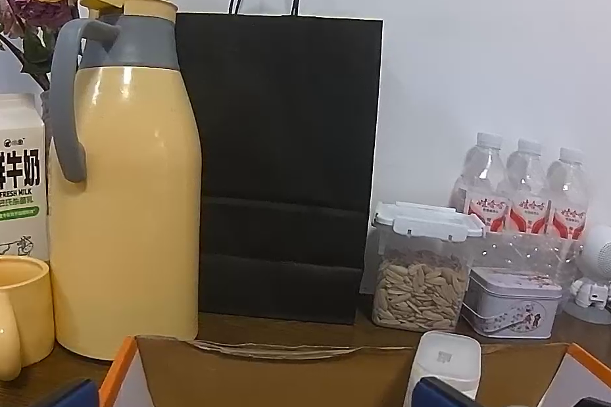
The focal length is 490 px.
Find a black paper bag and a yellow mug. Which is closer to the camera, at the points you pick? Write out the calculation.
Black paper bag: pixel (283, 164), depth: about 50.2 cm
Yellow mug: pixel (0, 311), depth: about 33.3 cm
Depths: 33.3 < 50.2
Answer: yellow mug
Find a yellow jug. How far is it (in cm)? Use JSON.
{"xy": [124, 215], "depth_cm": 38.3}
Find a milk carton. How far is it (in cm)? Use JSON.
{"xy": [6, 175], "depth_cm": 45.5}
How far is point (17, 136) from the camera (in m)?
0.45
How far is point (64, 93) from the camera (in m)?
0.32
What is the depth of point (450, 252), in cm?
48.5
